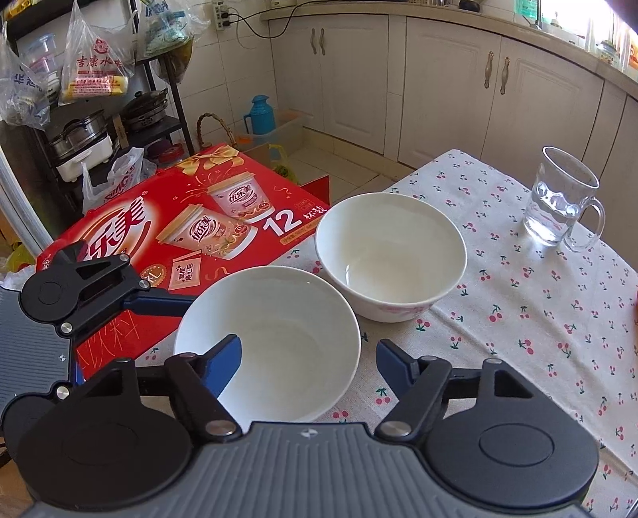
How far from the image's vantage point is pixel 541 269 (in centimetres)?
24.6

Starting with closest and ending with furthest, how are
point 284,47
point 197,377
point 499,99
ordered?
point 197,377, point 499,99, point 284,47

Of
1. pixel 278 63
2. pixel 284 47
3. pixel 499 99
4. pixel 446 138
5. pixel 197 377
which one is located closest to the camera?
pixel 197 377

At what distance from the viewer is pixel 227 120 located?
4.699ft

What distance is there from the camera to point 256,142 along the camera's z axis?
1338 mm

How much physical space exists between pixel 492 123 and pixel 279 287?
41.39 inches

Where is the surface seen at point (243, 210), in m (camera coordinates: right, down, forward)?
(-0.083, -0.081, 0.369)

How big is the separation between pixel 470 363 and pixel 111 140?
1249mm

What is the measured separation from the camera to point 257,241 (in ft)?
1.074

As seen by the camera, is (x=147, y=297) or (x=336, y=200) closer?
(x=147, y=297)

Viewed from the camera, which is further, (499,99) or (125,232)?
(499,99)

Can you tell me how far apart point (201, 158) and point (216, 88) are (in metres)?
1.155

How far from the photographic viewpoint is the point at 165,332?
255 mm

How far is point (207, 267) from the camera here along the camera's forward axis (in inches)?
12.12

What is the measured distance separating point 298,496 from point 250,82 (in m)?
1.764

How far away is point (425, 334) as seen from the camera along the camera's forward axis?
0.213m

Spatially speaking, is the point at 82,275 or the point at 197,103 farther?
the point at 197,103

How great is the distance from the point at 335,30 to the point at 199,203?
119.1 cm

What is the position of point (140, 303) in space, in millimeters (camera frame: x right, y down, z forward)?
(-106, 18, 165)

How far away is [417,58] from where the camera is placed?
2.780 feet

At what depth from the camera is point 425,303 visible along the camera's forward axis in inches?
6.70

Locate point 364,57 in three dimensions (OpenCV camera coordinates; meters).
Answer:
(0.237, -0.921, 1.006)

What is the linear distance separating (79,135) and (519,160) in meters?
1.539
